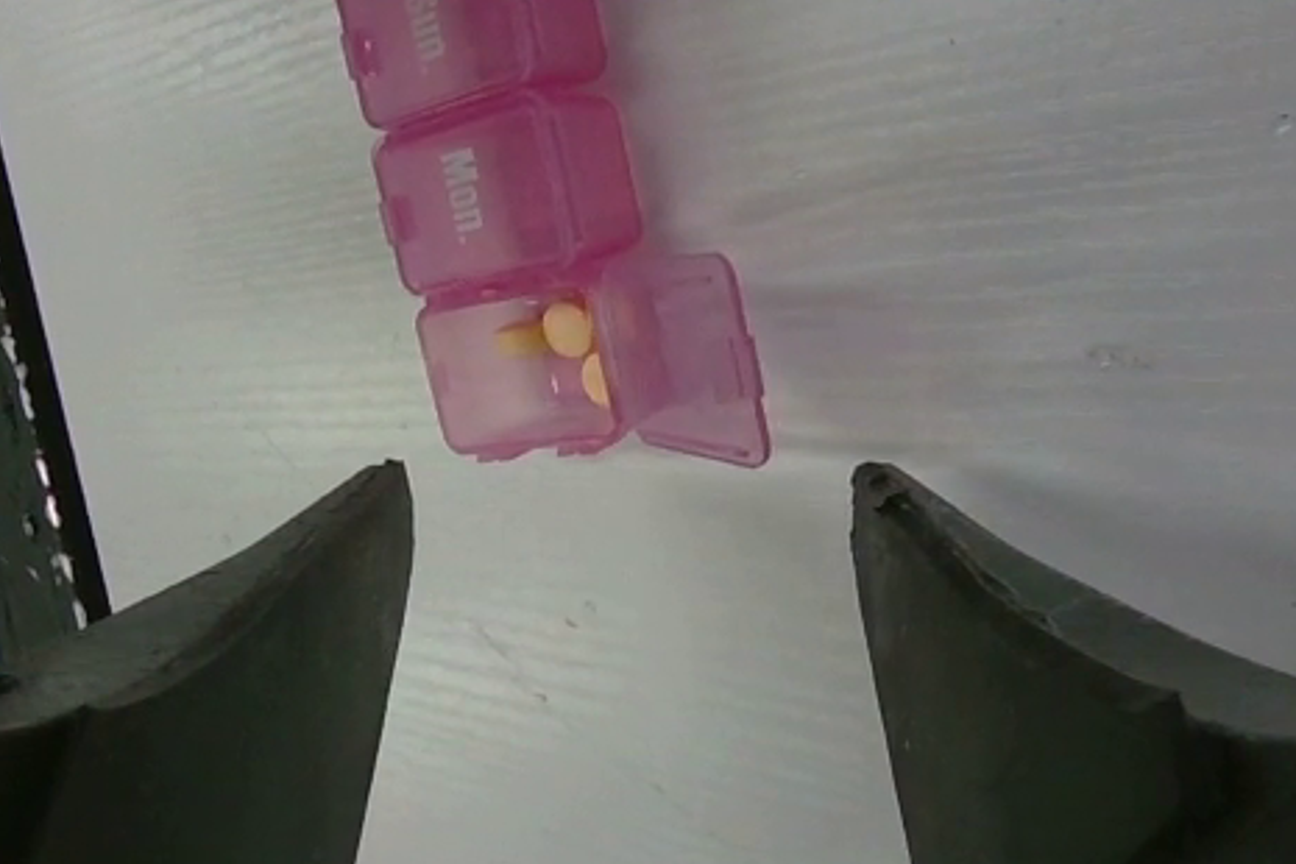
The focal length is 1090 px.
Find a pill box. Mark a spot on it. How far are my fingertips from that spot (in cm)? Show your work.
Where the fingertips would meet: pixel (630, 486), depth ~ 14.9 cm
Pill box: pixel (678, 366), depth ~ 15.9 cm
Ahead = object depth - fingertip depth = 15.9 - 14.9 = 1.0 cm
Right of the fingertips ~ 0.7 cm
Down from the fingertips ~ -1.6 cm
Total distance = sqrt(ahead**2 + right**2 + down**2) = sqrt(1.0**2 + 0.7**2 + (-1.6)**2) = 2.0 cm
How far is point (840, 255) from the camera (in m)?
0.17
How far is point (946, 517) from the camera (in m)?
0.12
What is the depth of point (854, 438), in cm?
17.1
